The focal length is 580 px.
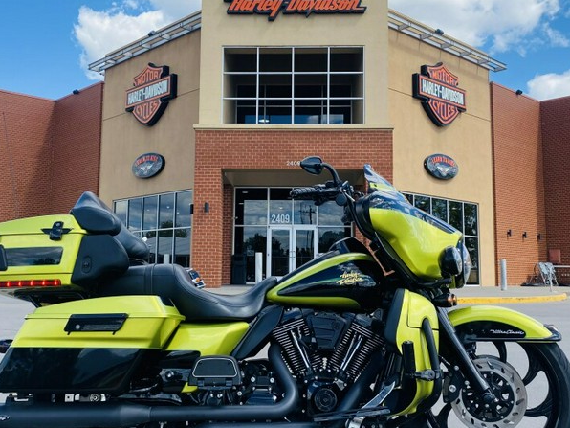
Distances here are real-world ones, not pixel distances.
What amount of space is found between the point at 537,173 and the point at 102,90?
68.3 feet

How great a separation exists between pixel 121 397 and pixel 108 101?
2404cm

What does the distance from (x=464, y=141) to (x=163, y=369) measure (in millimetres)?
22490

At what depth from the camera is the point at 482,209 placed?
24463 millimetres

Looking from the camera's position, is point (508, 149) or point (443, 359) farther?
point (508, 149)

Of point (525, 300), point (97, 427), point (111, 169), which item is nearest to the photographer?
point (97, 427)

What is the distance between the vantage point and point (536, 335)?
3.30 meters

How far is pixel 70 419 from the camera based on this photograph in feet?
10.3

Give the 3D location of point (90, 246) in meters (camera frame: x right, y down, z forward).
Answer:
(-1.09, 0.18, 3.23)

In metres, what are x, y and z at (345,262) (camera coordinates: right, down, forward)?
(0.34, 0.27, 3.25)

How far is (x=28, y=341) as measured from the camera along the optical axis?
3.18 meters

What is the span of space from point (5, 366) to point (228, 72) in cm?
1672

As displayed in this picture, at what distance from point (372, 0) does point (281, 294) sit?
57.2 ft

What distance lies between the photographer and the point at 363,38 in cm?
1868

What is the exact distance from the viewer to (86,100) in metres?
27.3

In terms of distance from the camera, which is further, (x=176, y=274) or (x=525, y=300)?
(x=525, y=300)

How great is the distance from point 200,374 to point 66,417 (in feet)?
2.51

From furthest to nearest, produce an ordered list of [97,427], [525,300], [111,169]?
[111,169] → [525,300] → [97,427]

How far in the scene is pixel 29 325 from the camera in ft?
10.5

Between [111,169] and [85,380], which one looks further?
[111,169]

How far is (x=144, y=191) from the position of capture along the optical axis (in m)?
23.3

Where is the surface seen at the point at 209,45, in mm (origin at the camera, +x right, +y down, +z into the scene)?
(-2465, -5529, 18689)

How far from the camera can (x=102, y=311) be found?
10.4ft
